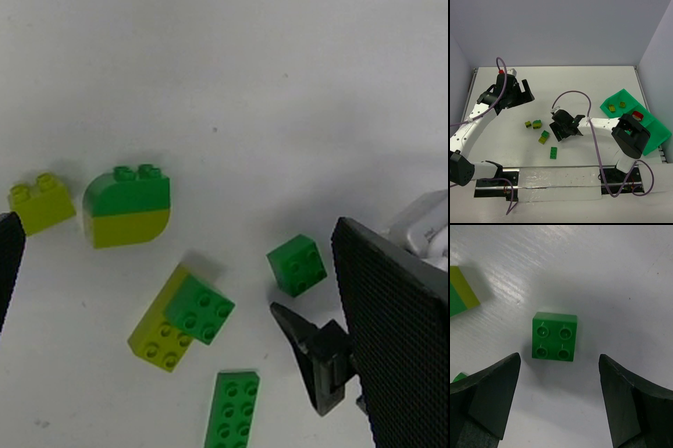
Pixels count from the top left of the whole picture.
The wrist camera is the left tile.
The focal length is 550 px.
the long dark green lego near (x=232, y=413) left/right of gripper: right
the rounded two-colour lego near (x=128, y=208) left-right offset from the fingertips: left 3.6 cm
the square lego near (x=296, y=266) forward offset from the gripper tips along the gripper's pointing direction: 10.7 cm
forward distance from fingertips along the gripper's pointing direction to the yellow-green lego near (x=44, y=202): 9.1 cm
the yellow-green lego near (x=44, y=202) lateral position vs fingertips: left 8.0 cm
